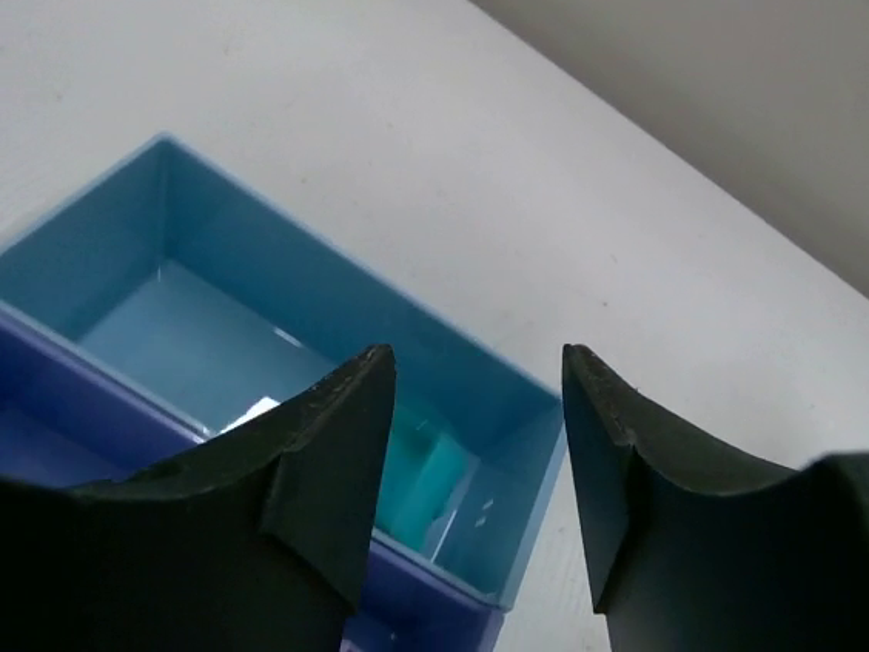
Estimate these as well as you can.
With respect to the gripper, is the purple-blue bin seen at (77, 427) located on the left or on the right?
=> The purple-blue bin seen at (77, 427)? left.
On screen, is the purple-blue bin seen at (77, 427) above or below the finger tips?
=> In the 2D image, the purple-blue bin seen at (77, 427) is below the finger tips.
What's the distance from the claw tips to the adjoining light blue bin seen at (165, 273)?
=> 156 mm from the fingertips.
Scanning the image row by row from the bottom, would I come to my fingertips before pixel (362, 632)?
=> No.
